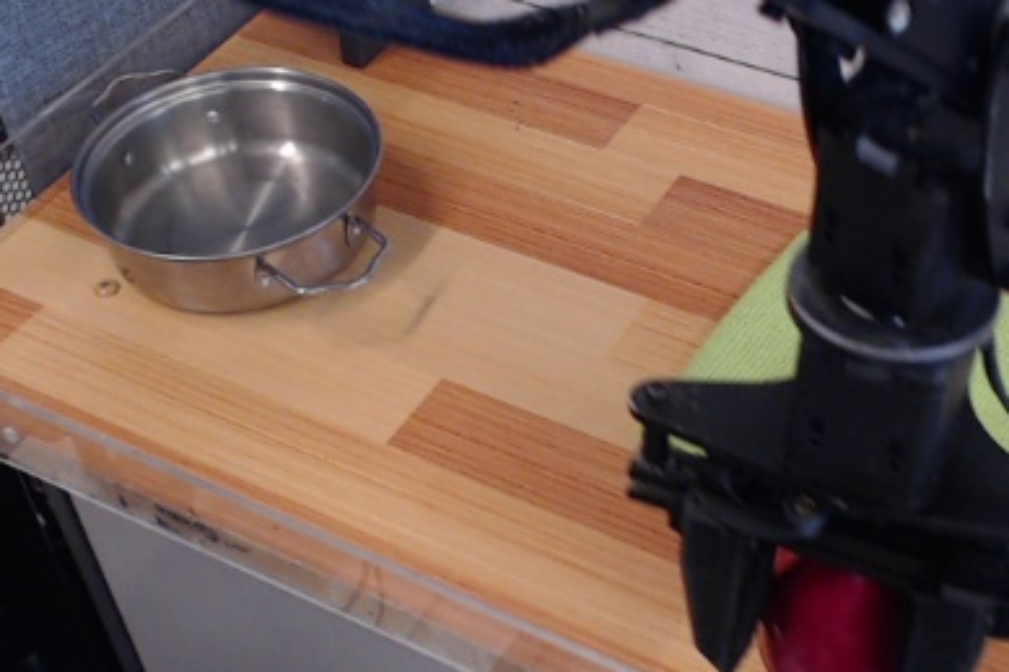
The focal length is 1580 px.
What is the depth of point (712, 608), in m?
0.351
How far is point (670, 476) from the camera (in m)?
0.346
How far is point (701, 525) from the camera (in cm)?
33.5
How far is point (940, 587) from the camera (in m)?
0.324
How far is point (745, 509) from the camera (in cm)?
33.9
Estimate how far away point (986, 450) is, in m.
0.330
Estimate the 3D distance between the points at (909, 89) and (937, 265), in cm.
3.6
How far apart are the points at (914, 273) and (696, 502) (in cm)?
8.3
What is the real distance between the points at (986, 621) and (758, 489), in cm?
5.7
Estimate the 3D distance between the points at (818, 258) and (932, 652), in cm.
9.2
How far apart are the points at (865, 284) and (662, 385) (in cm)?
6.9
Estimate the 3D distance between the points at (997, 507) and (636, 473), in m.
0.079
